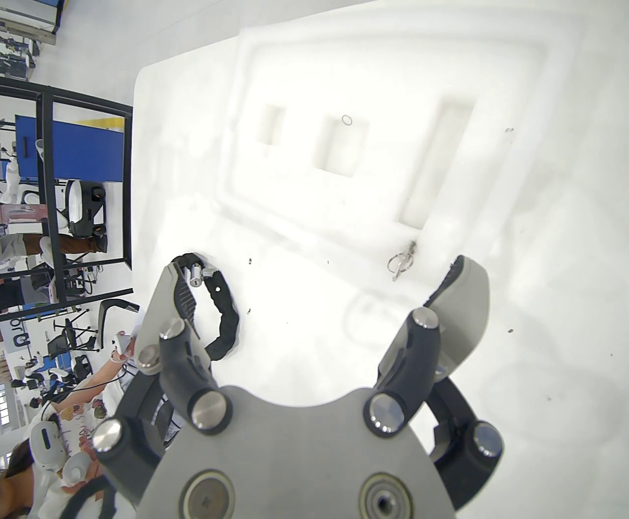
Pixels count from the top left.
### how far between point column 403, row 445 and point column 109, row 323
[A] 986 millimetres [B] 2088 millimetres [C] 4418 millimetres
C

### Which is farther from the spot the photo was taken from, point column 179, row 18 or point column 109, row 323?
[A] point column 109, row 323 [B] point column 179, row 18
A

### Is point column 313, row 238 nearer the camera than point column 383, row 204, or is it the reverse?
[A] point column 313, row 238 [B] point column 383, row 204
B

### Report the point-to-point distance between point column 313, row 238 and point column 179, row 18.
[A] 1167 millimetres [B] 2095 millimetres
B

